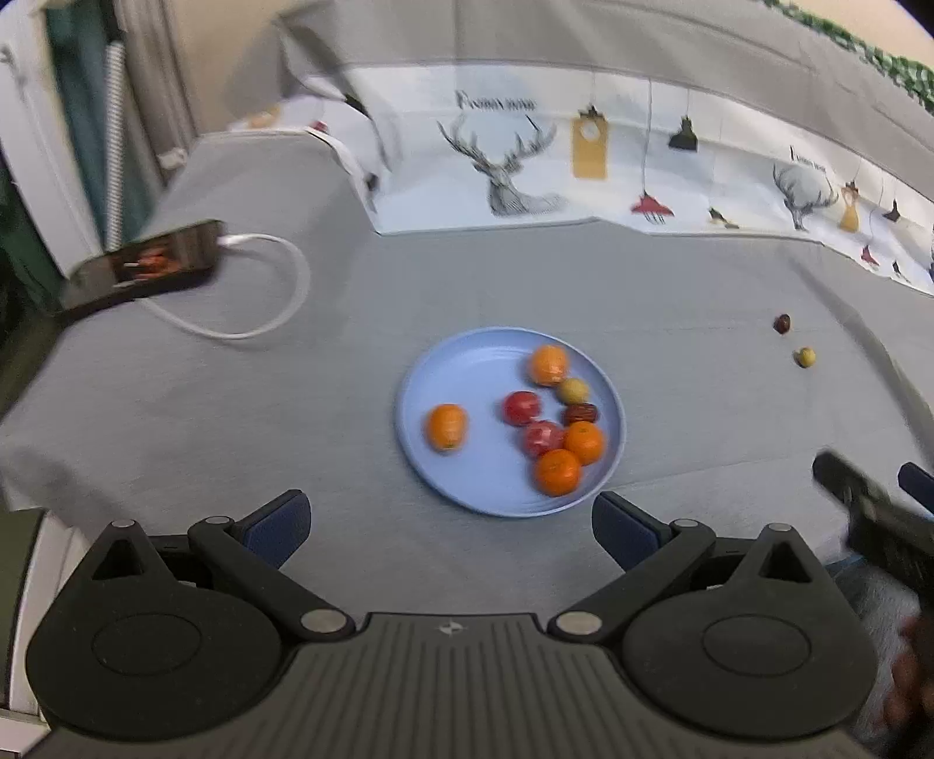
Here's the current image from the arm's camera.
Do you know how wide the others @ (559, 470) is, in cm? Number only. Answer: 3.8
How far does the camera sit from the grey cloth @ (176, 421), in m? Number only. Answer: 0.231
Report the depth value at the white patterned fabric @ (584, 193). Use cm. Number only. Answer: 61.8
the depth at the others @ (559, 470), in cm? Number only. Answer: 32.4
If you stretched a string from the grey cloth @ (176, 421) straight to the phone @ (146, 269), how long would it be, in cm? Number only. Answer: 13.2
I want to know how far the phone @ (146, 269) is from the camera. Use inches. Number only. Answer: 10.3
